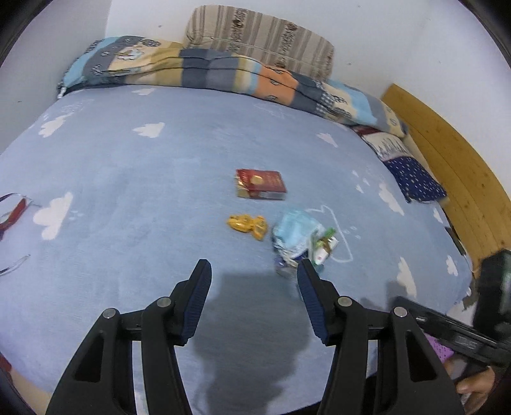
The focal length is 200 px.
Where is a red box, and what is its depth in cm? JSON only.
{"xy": [260, 184], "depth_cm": 33.7}
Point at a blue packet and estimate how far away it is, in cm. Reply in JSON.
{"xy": [294, 238], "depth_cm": 25.5}
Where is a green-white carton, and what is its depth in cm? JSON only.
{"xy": [326, 246], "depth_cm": 30.3}
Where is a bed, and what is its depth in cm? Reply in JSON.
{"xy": [160, 179], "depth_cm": 30.7}
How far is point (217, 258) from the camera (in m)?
0.253
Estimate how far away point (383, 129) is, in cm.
80.7
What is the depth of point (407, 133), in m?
0.808
